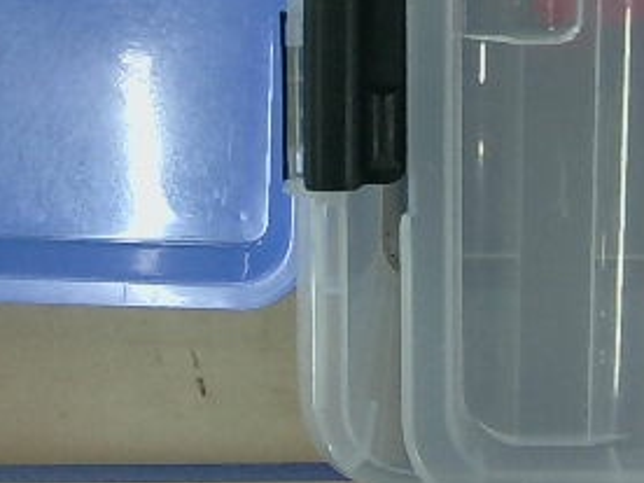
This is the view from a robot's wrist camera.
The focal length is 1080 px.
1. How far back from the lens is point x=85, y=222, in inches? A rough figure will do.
~20 in
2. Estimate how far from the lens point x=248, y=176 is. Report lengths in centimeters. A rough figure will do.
~51 cm
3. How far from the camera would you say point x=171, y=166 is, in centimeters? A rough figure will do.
~51 cm
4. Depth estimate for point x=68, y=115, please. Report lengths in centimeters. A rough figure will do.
~51 cm
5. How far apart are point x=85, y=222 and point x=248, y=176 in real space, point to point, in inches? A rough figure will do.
~3 in
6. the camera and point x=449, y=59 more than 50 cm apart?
No
